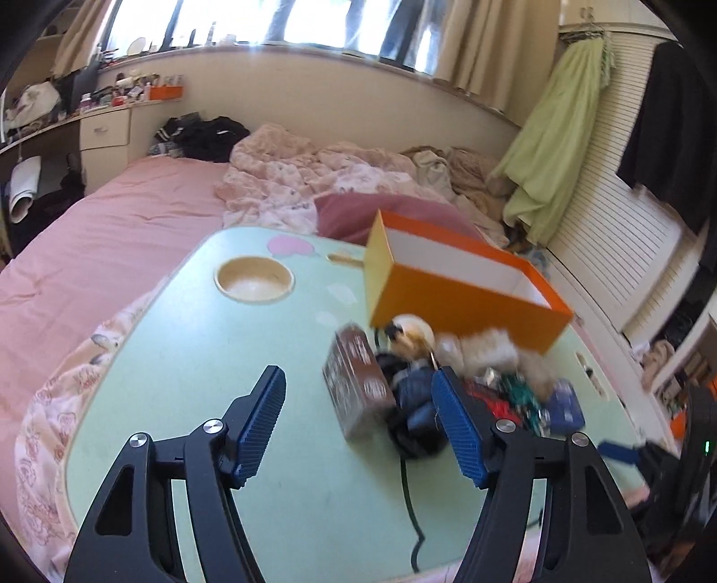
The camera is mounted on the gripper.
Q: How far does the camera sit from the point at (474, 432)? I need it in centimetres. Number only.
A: 7.0
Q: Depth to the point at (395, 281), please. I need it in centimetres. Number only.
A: 23.3
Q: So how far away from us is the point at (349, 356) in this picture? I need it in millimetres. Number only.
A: 177
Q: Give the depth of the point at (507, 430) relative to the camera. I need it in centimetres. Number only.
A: 6.8
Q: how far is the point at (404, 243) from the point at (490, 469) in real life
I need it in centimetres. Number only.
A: 30.7
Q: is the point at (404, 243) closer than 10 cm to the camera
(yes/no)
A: No
